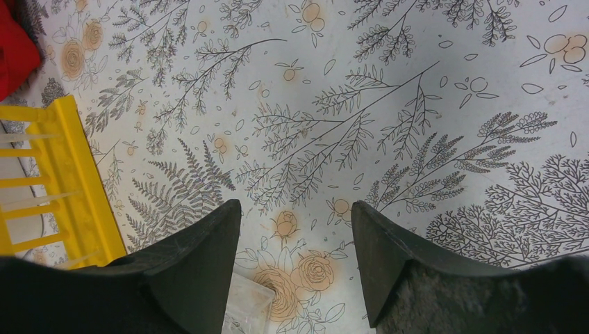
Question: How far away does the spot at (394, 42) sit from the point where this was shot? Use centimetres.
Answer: 17.9

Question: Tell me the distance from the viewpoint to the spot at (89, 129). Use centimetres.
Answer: 30.8

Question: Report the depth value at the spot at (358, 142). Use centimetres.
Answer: 19.3

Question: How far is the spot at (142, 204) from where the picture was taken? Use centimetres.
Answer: 28.3

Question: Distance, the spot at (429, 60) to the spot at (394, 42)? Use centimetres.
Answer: 2.4

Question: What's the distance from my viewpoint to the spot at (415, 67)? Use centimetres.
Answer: 17.6

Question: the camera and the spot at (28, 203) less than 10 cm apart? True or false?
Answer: False

